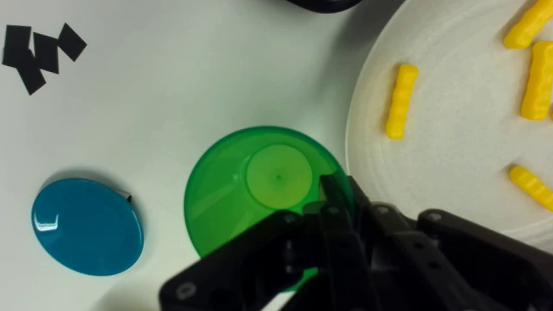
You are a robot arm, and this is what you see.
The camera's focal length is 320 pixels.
Tell me the distance between the camera and the plate seen at (458, 172).

~25.2 cm

The glossy blue disc seen at (87, 226) width?

~9.9 cm

Estimate the distance from the camera to the glossy blue disc seen at (87, 226).

~27.8 cm

